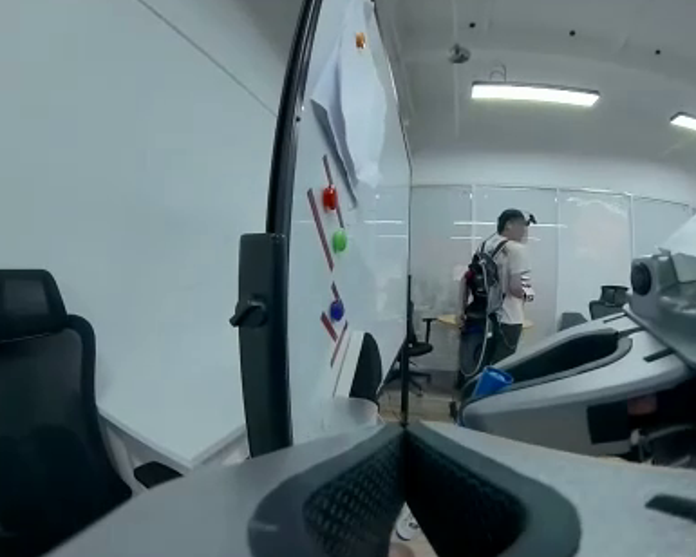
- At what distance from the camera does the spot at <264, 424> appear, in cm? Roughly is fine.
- 20 cm
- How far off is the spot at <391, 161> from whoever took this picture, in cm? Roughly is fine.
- 75 cm
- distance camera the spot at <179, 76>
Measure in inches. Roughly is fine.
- 39 in
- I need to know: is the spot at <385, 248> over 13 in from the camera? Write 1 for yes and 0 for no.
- 1
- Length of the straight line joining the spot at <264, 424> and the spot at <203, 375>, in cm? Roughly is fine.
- 120 cm
